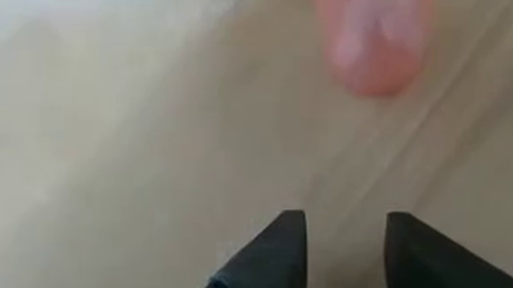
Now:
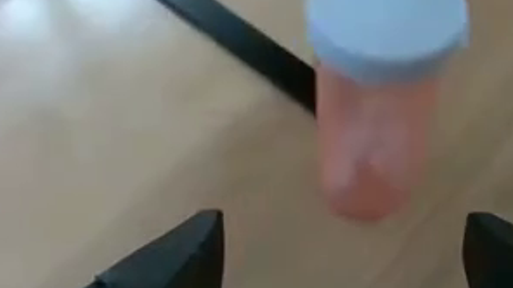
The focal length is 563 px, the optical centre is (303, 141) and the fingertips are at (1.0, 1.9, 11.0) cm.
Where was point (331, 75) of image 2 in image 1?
out of view
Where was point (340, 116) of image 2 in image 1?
out of view
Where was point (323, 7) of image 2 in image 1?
out of view
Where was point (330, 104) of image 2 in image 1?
out of view
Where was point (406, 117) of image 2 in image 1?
out of view
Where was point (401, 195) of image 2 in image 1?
[416, 59]
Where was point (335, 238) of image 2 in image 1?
[349, 119]
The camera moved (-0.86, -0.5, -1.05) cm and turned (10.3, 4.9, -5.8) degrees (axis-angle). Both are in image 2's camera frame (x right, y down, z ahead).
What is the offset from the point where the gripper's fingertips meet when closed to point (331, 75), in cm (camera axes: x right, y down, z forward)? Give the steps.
Match in image 1: out of view, so can't triangulate
Estimated depth: about 9.4 cm
Right of the camera = (x - centre x) * depth / focal length = (331 - 303) * 9.4 / 563 = 0.5 cm
Down from the camera = (y - centre y) * depth / focal length = (75 - 141) * 9.4 / 563 = -1.1 cm
Offset = (right, down, depth) - fingertips = (0.5, -1.1, 9.4) - (1.0, 1.9, 11.0) = (-0.5, -3.0, -1.6) cm
Is that point where the fingertips would close? no
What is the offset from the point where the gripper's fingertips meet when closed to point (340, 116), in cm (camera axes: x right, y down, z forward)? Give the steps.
Match in image 1: out of view, so can't triangulate
Estimated depth: about 10.2 cm
Right of the camera = (x - centre x) * depth / focal length = (340 - 303) * 10.2 / 563 = 0.7 cm
Down from the camera = (y - centre y) * depth / focal length = (116 - 141) * 10.2 / 563 = -0.5 cm
Offset = (right, down, depth) - fingertips = (0.7, -0.5, 10.2) - (1.0, 1.9, 11.0) = (-0.3, -2.4, -0.8) cm
Is that point where the fingertips would close? no
